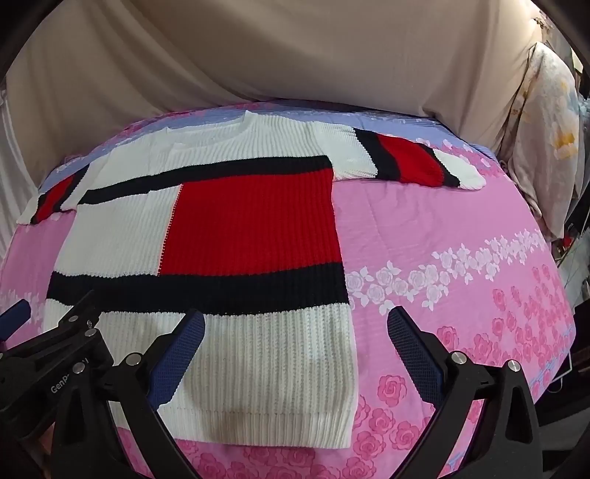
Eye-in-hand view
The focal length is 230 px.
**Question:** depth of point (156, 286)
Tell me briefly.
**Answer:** From the viewpoint of this photo, point (156, 286) is 20.0 cm away.

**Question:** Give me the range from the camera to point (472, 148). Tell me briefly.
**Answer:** The range from the camera to point (472, 148) is 45.8 cm.

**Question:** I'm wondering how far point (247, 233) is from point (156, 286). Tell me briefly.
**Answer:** A straight line from point (156, 286) to point (247, 233) would be 11.3 cm long.

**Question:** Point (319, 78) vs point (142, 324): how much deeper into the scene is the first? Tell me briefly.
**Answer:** Subtracting the depth of point (142, 324) from that of point (319, 78) gives 23.0 cm.

